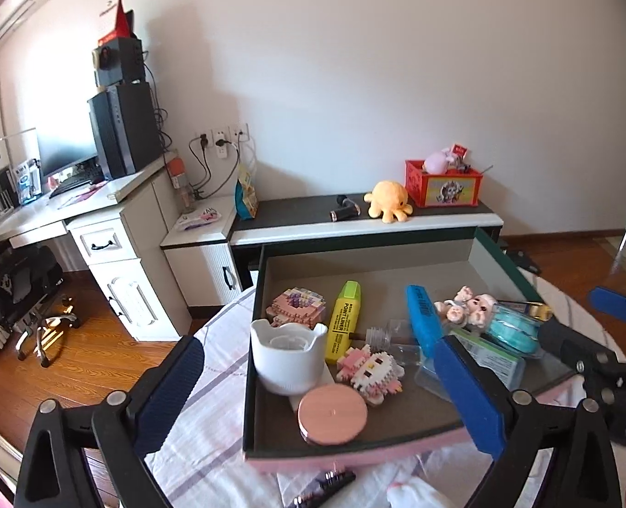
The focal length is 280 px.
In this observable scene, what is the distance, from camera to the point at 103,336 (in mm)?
1168

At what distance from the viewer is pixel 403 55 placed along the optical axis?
0.996 meters

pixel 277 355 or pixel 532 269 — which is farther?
pixel 532 269

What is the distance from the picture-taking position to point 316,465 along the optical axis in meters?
0.149

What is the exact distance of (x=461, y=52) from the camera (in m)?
0.963

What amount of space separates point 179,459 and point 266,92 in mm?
1266

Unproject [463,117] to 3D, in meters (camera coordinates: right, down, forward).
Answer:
(0.747, -0.685, 1.147)

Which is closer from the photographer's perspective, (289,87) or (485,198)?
(289,87)

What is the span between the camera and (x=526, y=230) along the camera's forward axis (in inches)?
60.25

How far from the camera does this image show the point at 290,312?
0.885 feet

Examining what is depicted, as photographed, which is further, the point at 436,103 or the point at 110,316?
the point at 110,316

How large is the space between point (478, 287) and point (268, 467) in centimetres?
30.5

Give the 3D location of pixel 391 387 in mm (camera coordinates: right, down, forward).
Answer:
(62, 107, 202)

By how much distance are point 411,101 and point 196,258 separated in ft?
3.851

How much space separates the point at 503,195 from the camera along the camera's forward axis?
4.543 ft

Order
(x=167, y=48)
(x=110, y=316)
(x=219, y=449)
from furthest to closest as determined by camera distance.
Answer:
1. (x=110, y=316)
2. (x=167, y=48)
3. (x=219, y=449)

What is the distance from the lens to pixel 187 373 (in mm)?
90

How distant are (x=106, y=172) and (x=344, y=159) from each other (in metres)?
1.055

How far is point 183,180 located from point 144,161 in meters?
0.226

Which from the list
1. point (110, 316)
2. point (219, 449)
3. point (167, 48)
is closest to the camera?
point (219, 449)

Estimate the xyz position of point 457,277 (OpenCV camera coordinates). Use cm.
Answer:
(18.6, 3.0, 33.1)

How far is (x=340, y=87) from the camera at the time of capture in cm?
108.4

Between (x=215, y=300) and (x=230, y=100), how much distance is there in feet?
2.951
